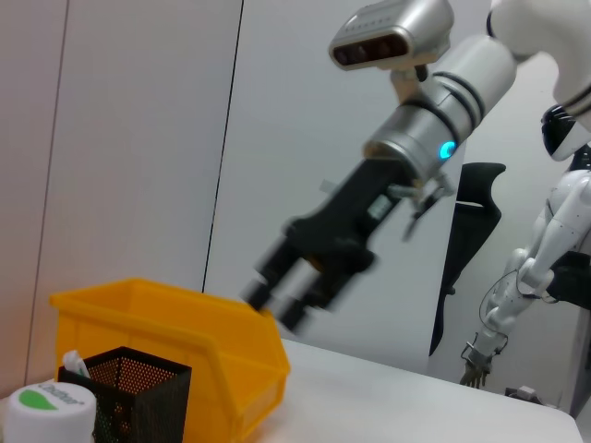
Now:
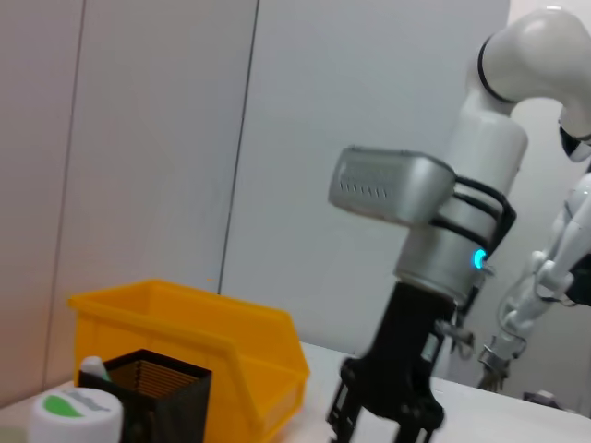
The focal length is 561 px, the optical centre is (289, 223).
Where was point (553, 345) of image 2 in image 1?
[535, 341]
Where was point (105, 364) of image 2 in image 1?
[86, 361]
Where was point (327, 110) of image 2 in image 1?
[309, 110]
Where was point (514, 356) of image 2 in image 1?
[496, 352]
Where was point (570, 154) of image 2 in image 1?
[553, 153]
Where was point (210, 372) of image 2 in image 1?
[189, 368]
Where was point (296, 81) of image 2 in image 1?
[279, 81]
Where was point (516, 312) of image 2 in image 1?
[498, 308]
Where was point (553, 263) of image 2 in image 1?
[534, 260]
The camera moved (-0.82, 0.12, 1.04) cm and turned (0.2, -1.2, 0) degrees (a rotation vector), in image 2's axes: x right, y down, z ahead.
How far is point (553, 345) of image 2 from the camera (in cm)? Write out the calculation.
In image 1: (535, 341)
Lens distortion: small
Corrected for the turn = (535, 341) rotated by (-0.2, 1.2, 0) degrees = (549, 344)
Parallax in x = 549 − 553 = -4 px, too small to triangulate
Estimated depth ≈ 235.7 cm
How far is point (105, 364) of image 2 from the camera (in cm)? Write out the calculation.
In image 1: (86, 361)
Lens distortion: small
Corrected for the turn = (86, 361) rotated by (-0.2, 1.2, 0) degrees = (99, 362)
Parallax in x = 99 − 105 = -6 px, too small to triangulate
Estimated depth ≈ 42.9 cm
